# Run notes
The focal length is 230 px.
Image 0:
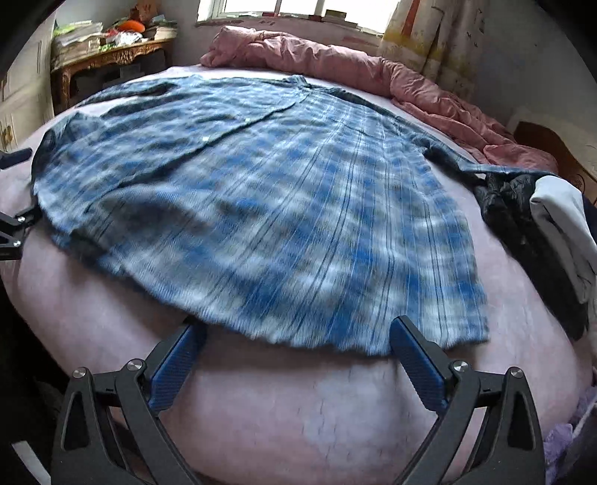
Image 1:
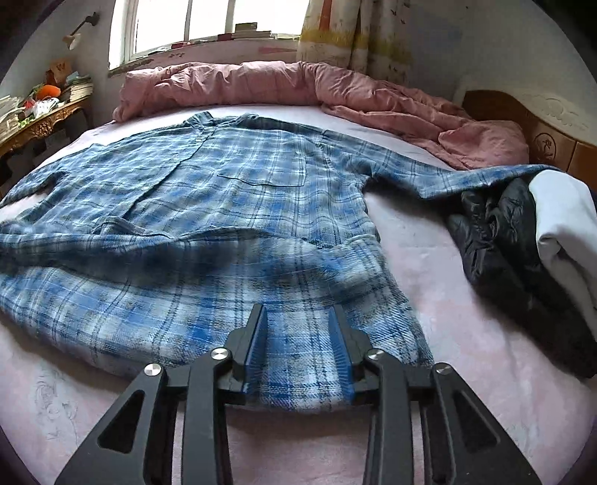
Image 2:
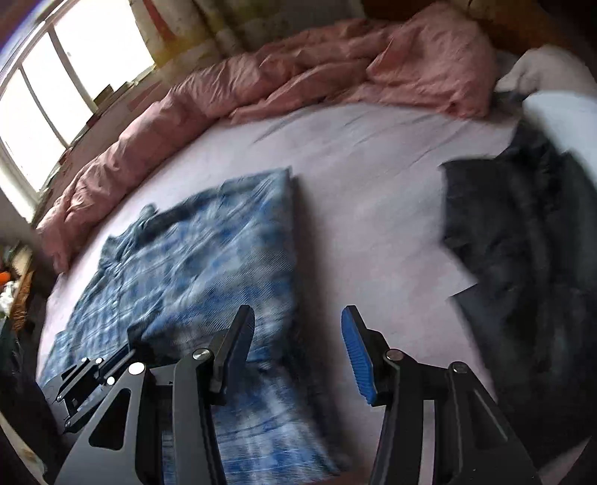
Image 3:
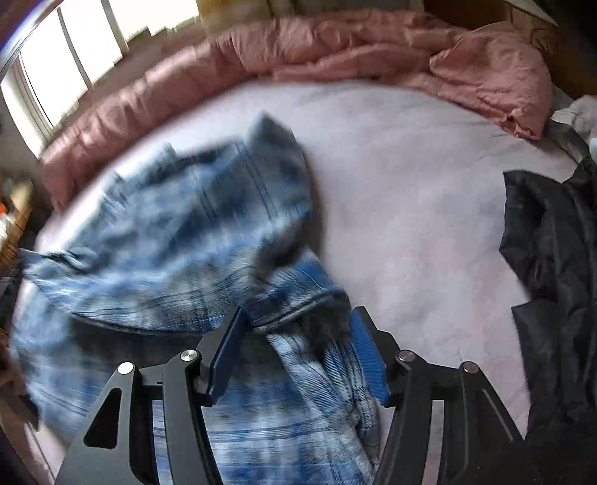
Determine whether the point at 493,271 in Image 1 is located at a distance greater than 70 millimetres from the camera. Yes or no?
Yes
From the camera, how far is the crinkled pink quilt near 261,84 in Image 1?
About 722 millimetres
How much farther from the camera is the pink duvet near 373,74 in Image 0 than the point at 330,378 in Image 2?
633 millimetres
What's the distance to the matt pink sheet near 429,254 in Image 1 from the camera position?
About 202 millimetres
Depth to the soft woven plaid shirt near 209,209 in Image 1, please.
About 222 millimetres
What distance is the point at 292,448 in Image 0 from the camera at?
About 74 millimetres
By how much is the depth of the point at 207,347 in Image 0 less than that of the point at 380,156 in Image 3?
119 millimetres
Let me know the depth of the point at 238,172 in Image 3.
About 199 millimetres
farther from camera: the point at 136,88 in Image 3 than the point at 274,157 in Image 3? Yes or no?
Yes
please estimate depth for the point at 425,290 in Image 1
About 165 millimetres
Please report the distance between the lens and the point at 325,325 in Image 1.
About 128 millimetres
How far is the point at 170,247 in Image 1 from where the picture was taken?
About 148 millimetres
